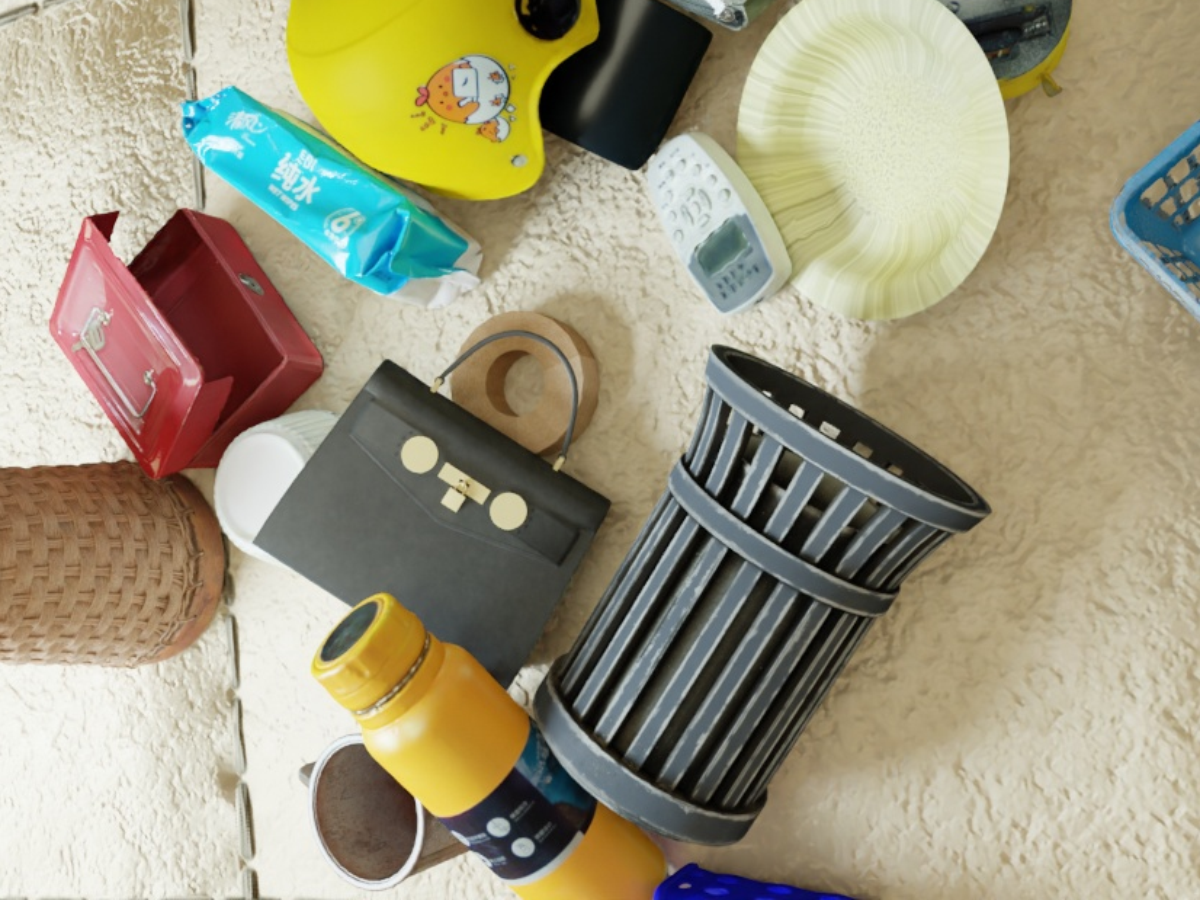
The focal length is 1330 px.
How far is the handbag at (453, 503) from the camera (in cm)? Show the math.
Edges: (314, 450), (560, 603)
Physical span across the line of sight ≈ 17.8 cm
Span in pixels = √((560 - 314)² + (603 - 450)²) = 290 px
Distance = focal length · physical span / span in pixels = 1330 · 17.8 / 290 = 81.6 cm
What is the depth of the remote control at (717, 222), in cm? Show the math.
Edges: (669, 139), (761, 301)
Physical span across the line of sight ≈ 11.2 cm
Span in pixels = √((761 - 669)² + (301 - 139)²) = 186 px
Distance = focal length · physical span / span in pixels = 1330 · 11.2 / 186 = 80.1 cm
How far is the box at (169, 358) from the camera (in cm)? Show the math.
Edges: (94, 214), (243, 432)
Physical span across the line of sight ≈ 18.7 cm
Span in pixels = √((243 - 94)² + (432 - 214)²) = 264 px
Distance = focal length · physical span / span in pixels = 1330 · 18.7 / 264 = 94.2 cm
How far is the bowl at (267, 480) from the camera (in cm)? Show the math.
Edges: (313, 409), (264, 562)
Physical span across the line of sight ≈ 11.0 cm
Span in pixels = √((313 - 264)² + (562 - 409)²) = 161 px
Distance = focal length · physical span / span in pixels = 1330 · 11.0 / 161 = 90.9 cm
